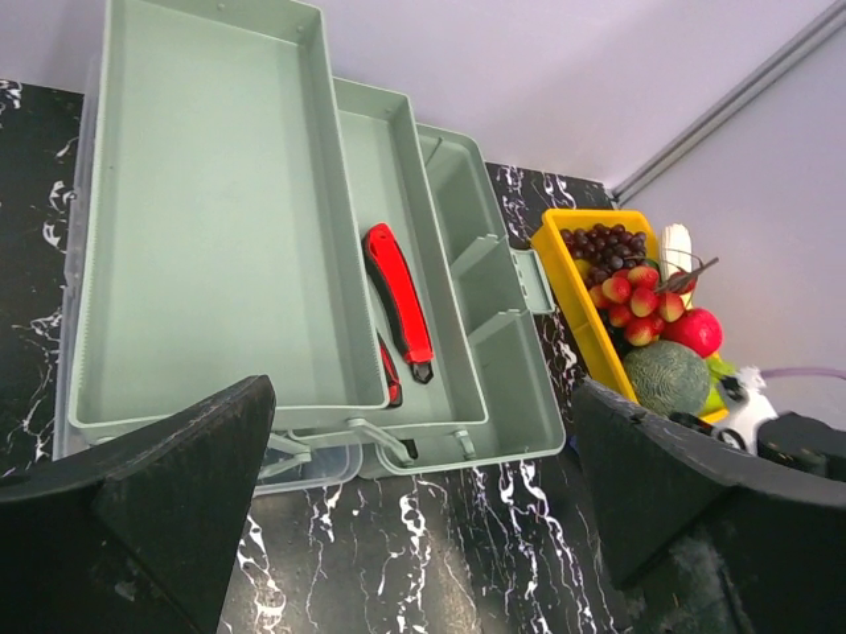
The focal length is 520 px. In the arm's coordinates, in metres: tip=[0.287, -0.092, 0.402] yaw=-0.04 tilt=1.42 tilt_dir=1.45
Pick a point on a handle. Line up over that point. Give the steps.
Handle: pixel (386, 263)
Spot straight below the gripper: (268, 509)
Offset right in the image ≈ 0.081 m
Offset up in the image ≈ 0.235 m
Image right, in the arm's axes = (cos(yaw), sin(yaw)) = (cos(-0.04), sin(-0.04)) = (0.999, -0.040)
Image up, in the arm's axes = (-sin(yaw), cos(yaw)) = (0.040, 0.999)
Move = offset right × image right + offset up × image up = 0.081 × (0.999, -0.040) + 0.235 × (0.040, 0.999) = (0.090, 0.232) m
Target = tip + move = (0.287, -0.092) + (0.090, 0.232) = (0.377, 0.140) m
Distance to move = √(0.090² + 0.232²) = 0.249 m
Lined up before moving (within 0.02 m)? 0.249 ≥ 0.02, so no
